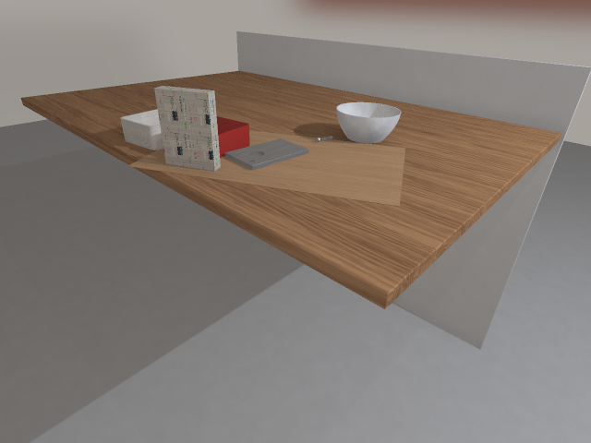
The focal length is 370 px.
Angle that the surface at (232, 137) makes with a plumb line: 0°
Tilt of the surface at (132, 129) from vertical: 0°
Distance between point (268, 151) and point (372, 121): 27 cm
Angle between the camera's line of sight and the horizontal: 30°
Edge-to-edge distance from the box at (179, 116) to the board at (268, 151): 4 cm
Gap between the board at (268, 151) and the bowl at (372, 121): 14 cm
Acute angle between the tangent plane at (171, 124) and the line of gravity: 0°
